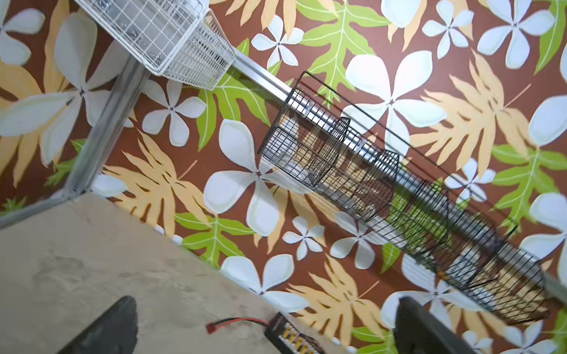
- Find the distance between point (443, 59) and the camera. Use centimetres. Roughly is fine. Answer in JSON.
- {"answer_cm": 54}
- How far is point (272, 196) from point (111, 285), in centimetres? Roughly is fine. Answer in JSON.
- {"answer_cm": 34}
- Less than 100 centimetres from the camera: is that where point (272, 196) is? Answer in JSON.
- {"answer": true}
